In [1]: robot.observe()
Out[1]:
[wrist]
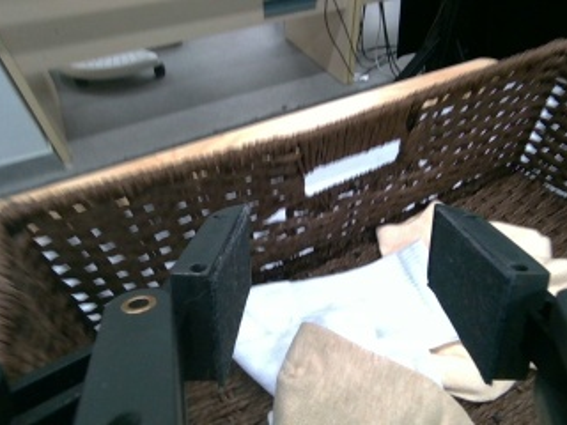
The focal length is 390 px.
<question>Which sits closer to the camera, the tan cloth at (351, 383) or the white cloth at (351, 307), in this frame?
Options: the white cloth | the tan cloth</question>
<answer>the tan cloth</answer>
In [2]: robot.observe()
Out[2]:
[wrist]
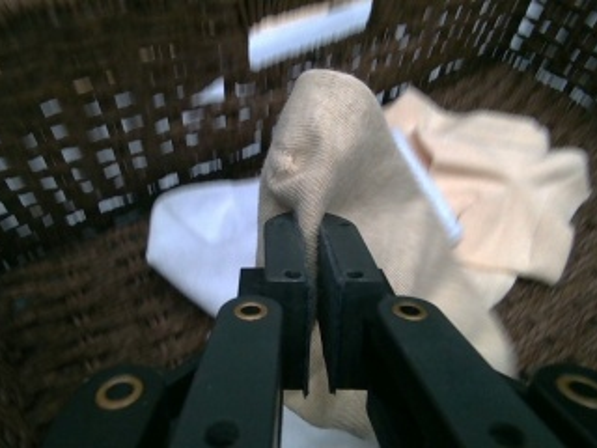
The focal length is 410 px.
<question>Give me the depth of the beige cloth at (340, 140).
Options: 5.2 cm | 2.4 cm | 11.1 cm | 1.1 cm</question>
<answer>11.1 cm</answer>
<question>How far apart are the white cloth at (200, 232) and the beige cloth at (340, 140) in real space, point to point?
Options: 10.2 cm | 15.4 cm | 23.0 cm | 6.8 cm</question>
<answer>10.2 cm</answer>
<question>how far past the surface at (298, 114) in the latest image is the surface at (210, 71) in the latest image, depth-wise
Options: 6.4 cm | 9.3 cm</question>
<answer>6.4 cm</answer>
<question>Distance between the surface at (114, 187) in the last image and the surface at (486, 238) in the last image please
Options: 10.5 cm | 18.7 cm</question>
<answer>18.7 cm</answer>
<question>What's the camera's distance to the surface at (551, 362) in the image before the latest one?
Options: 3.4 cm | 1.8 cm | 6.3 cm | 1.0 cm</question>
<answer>6.3 cm</answer>
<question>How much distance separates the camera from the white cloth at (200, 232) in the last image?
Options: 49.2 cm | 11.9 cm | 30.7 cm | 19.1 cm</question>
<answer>19.1 cm</answer>
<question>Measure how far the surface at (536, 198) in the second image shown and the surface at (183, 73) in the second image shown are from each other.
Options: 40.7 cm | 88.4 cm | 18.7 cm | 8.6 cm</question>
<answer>18.7 cm</answer>
